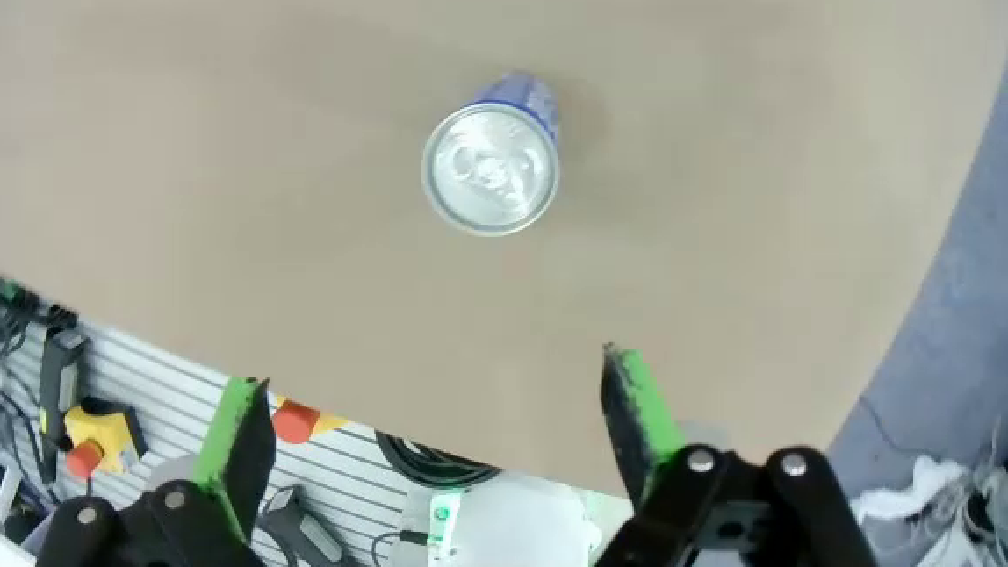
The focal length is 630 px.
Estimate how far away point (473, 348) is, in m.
0.417
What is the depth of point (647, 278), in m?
0.382
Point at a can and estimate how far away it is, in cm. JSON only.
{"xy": [490, 158], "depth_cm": 23.6}
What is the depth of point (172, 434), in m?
0.677
